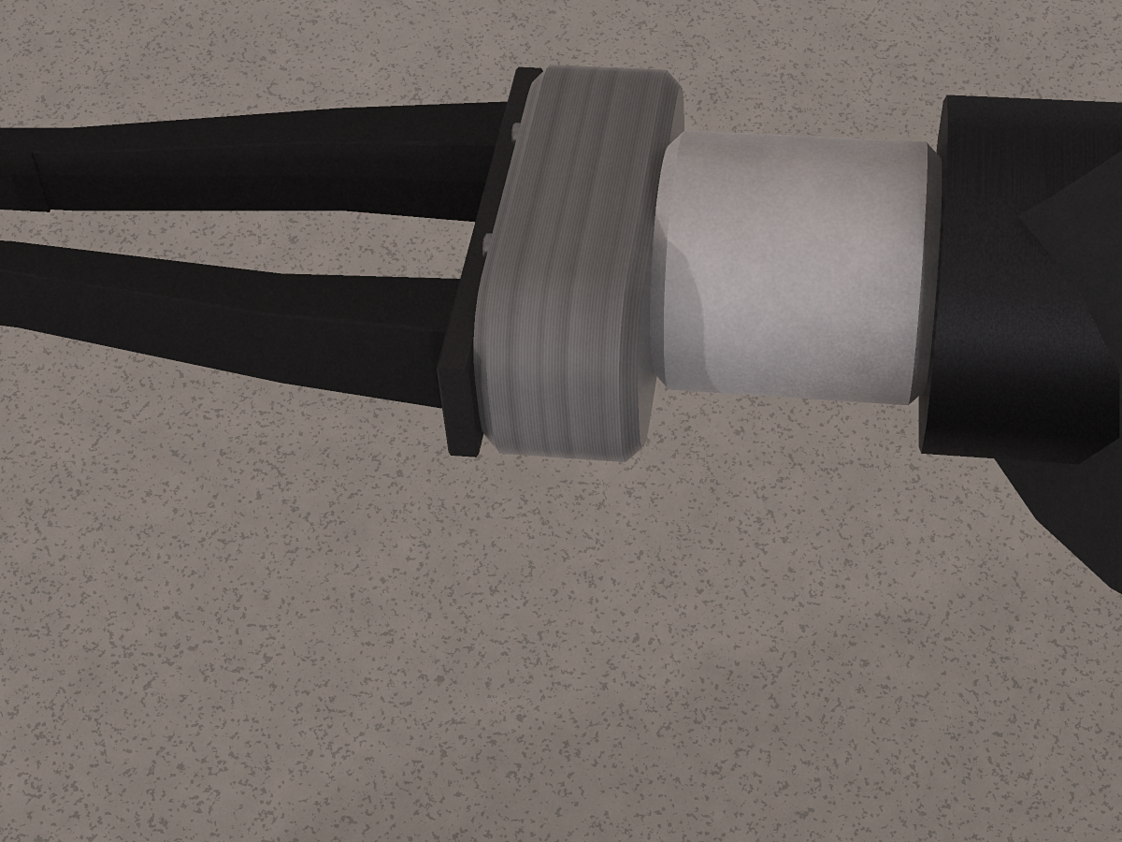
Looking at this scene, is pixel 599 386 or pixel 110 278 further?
pixel 110 278

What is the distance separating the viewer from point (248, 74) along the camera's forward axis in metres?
2.085

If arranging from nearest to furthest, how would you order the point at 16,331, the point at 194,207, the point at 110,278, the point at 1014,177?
the point at 1014,177, the point at 110,278, the point at 194,207, the point at 16,331

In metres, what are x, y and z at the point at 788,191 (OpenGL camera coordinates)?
(0.043, 0.043, -0.370)

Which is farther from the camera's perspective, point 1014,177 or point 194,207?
point 194,207

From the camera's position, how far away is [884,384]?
37.7cm

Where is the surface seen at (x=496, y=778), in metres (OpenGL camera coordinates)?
(-0.054, -0.295, -1.631)

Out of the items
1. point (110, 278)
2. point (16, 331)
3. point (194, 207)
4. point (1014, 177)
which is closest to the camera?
point (1014, 177)

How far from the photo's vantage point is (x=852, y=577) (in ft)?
5.704

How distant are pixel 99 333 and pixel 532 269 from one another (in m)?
0.094

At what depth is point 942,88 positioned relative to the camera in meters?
2.071

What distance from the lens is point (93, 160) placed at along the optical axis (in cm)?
41.9

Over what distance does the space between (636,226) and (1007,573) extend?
4.699 ft

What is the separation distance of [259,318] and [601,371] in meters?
0.069

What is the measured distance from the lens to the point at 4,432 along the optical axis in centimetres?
182.8

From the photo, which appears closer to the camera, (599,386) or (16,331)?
(599,386)

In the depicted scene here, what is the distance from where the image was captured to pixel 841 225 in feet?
1.201

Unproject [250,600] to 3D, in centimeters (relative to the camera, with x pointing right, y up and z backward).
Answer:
(-27.2, -15.7, -172.7)

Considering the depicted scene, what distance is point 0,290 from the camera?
397mm

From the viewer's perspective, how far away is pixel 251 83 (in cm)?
207.7

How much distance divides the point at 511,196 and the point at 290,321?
49mm

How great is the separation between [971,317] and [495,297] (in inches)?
3.40

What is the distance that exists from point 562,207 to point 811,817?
130.5cm
